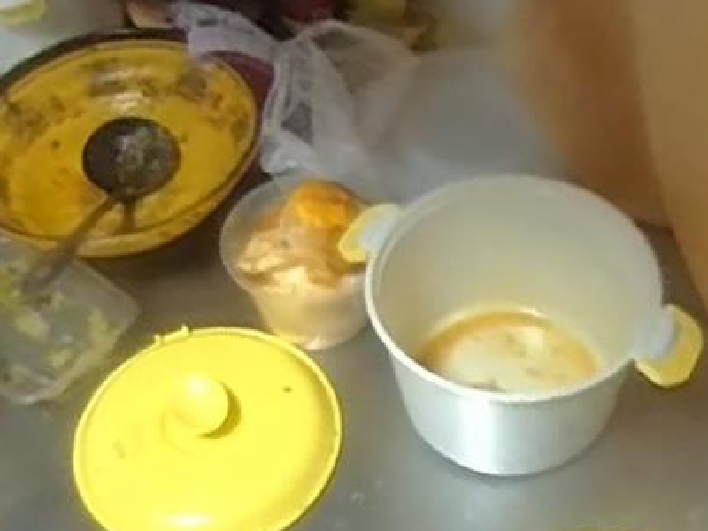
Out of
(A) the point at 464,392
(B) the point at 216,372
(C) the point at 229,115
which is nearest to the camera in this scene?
(A) the point at 464,392

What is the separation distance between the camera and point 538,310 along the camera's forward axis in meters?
0.803

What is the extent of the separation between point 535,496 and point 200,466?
0.219 metres

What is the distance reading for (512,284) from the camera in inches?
31.44

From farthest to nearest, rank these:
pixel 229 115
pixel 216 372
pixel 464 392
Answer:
pixel 229 115, pixel 216 372, pixel 464 392

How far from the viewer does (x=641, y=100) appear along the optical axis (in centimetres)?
76.7

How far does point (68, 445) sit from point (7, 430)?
43mm

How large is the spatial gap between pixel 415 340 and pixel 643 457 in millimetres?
179

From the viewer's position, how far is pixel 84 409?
0.805 m

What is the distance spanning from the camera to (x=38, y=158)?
94.2 cm

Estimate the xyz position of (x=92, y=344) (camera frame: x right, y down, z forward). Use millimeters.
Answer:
(-193, 58, 842)

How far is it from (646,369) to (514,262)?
0.521 ft

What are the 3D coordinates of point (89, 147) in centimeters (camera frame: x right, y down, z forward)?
(-22.1, -9.8, 95.3)

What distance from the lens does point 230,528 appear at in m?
0.727

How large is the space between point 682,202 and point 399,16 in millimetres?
298

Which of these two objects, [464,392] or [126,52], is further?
[126,52]

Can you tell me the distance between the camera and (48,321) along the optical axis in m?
0.869

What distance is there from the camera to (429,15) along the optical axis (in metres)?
0.939

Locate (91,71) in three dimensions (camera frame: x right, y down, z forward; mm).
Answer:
(-220, -162, 953)

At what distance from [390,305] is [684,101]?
24.2 centimetres

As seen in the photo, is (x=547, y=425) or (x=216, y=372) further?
(x=216, y=372)

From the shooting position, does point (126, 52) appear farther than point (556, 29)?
Yes

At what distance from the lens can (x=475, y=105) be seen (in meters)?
0.945
